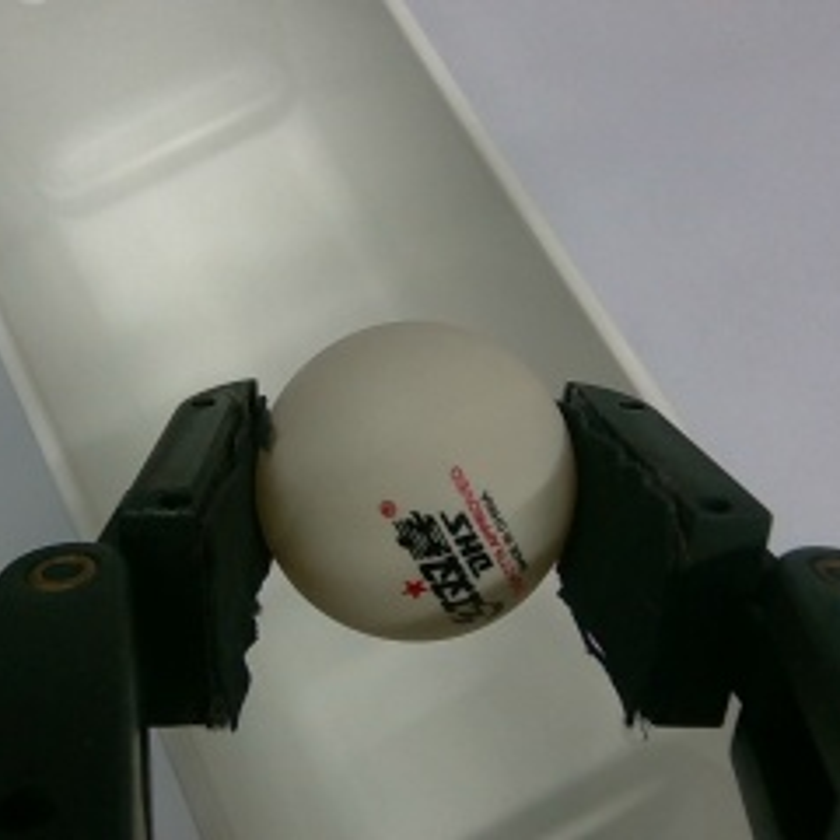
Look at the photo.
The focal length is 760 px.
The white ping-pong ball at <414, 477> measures 1.5in across.
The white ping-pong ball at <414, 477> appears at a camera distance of 3.4in.
